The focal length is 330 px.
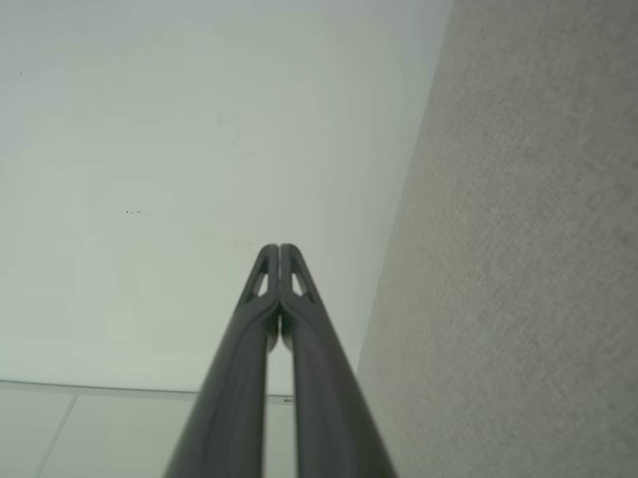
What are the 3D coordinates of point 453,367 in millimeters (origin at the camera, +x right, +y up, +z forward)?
(111, -107, 283)

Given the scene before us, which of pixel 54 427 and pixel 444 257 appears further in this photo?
pixel 54 427

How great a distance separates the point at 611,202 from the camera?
0.501 ft

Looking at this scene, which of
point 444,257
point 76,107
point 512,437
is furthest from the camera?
point 76,107

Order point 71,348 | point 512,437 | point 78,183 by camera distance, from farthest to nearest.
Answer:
1. point 71,348
2. point 78,183
3. point 512,437

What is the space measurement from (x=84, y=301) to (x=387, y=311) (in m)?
0.82

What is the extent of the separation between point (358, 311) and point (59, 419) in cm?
89.9

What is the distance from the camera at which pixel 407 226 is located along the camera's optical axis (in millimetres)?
389

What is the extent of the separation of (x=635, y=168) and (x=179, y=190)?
65.8 centimetres

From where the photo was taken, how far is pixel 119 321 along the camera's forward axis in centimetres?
86.6

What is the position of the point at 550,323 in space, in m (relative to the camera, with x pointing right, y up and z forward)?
(0.123, -0.045, 0.186)

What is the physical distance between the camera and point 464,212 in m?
0.27

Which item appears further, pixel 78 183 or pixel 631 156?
pixel 78 183

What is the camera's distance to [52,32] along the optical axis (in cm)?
45.0

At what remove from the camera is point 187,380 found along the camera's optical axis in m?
1.05

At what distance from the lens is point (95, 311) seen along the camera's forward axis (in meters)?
0.84

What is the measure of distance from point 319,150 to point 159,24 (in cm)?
33.5

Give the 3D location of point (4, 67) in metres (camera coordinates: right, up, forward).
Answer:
(-0.537, 0.297, 0.469)

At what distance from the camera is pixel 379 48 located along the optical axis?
20.55 inches

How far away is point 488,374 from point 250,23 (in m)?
0.54

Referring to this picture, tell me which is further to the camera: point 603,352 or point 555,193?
point 555,193

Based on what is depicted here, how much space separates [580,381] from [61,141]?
0.78 metres

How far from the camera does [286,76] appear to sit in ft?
1.75
